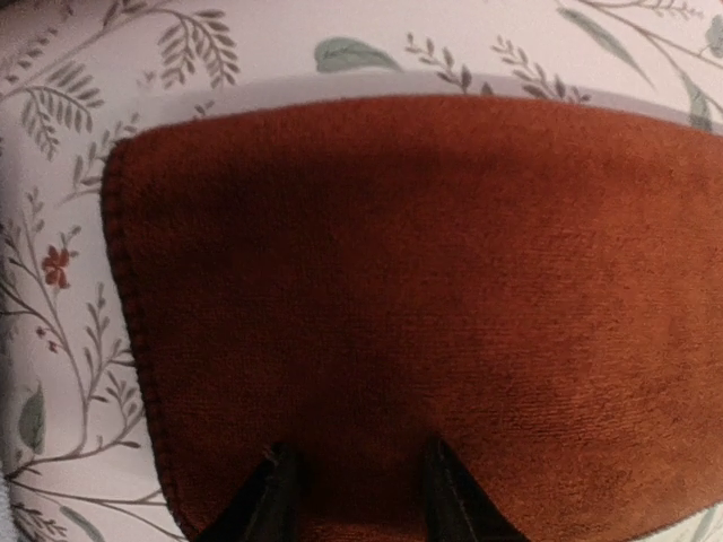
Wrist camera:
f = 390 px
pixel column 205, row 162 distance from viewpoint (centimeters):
8
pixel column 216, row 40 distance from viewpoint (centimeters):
9
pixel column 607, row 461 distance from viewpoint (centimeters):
9
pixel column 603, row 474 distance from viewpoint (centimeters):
9
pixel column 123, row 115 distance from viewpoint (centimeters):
9
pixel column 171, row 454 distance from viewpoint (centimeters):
9
